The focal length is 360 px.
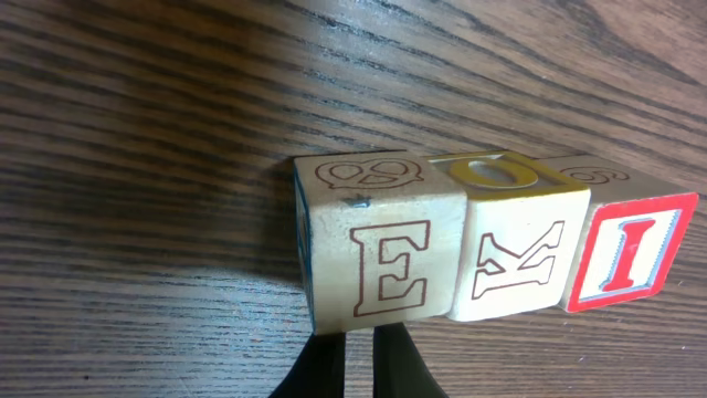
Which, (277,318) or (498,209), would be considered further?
(277,318)

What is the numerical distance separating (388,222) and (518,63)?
0.059 meters

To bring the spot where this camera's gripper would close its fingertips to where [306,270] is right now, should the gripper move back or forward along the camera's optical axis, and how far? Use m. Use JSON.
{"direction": "back", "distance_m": 0.022}

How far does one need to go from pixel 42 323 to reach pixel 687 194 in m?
0.157

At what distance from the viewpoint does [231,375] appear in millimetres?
109

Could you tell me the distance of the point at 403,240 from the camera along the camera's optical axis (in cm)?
6.8

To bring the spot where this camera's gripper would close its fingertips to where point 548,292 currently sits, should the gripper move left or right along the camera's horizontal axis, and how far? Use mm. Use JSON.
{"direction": "right", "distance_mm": 45}

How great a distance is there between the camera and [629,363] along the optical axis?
0.162 metres

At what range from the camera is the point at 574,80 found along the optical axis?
0.320 feet

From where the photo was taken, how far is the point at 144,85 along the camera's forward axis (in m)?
0.074

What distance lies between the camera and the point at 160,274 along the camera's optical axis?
3.57 inches

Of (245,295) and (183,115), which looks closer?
(183,115)

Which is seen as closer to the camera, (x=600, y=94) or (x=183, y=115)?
(x=183, y=115)

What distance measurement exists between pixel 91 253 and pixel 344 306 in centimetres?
6.3

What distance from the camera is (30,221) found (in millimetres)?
79

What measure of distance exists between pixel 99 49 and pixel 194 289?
5.9 centimetres

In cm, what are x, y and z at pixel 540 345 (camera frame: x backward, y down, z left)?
(-14.1, 5.8, -7.3)

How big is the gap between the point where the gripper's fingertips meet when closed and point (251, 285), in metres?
0.030

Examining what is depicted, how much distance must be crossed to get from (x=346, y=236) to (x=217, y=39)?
49mm

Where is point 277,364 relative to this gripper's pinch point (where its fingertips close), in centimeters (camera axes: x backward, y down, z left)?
(-1.6, 1.8, 2.3)

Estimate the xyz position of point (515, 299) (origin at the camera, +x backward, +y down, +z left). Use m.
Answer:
(-0.080, 0.022, -0.036)

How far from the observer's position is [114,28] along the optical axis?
0.069 m

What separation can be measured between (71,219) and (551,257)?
10.7 centimetres

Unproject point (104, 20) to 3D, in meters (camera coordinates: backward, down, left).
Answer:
(-0.068, -0.034, 0.048)

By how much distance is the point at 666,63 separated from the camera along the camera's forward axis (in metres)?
0.103
